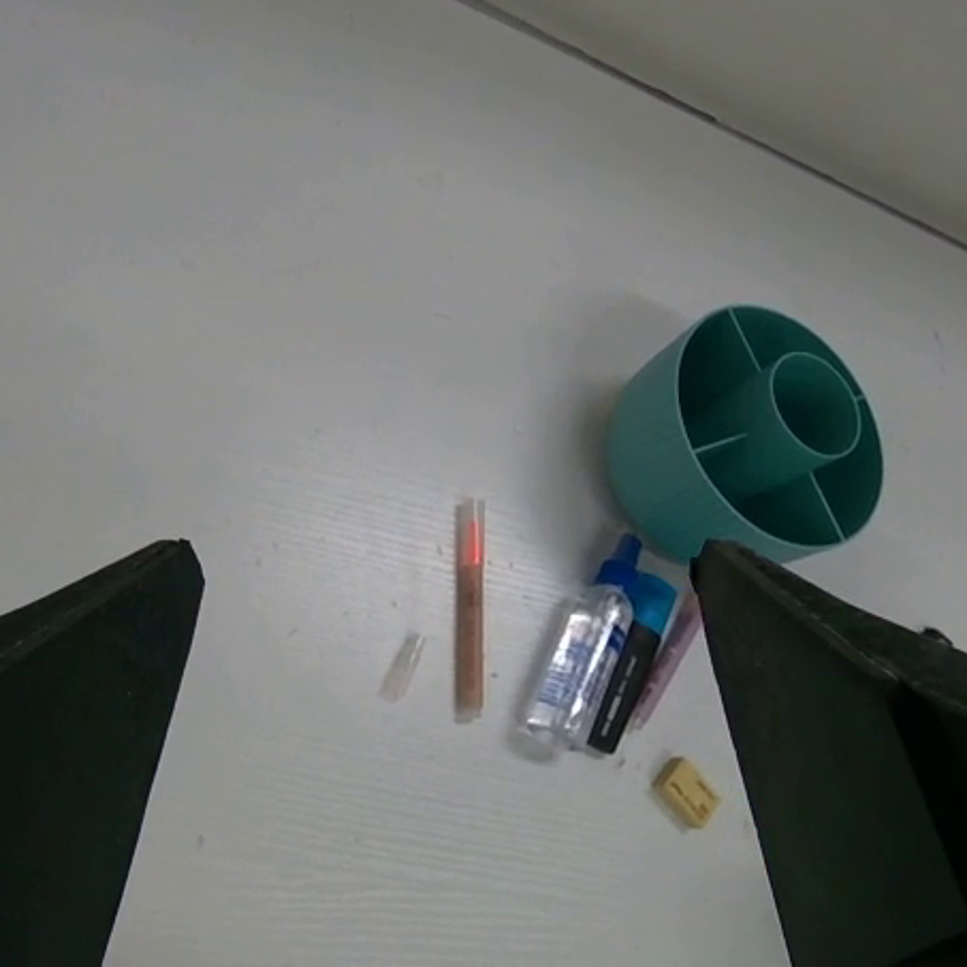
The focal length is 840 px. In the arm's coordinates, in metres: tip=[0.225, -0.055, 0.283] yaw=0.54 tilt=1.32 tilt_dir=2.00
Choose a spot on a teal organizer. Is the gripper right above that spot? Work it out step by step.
Teal organizer: at (741, 438)
Going straight down, the gripper lands at: (237, 721)
Error right in the picture ~ 0.238 m
Error up in the picture ~ 0.146 m
Picture right, in the arm's axes = (cos(yaw), sin(yaw)) = (cos(0.54), sin(0.54)) = (0.858, 0.514)
Picture up, in the arm's axes = (-sin(yaw), cos(yaw)) = (-0.514, 0.858)
Move = error right * picture right + error up * picture up = 0.238 * (0.858, 0.514) + 0.146 * (-0.514, 0.858) = (0.129, 0.248) m
Target = tip + move = (0.225, -0.055) + (0.129, 0.248) = (0.354, 0.193) m
Length of the move = sqrt(0.129**2 + 0.248**2) = 0.280 m
Lined up (within 0.02 m)? 0.280 >= 0.02, so no
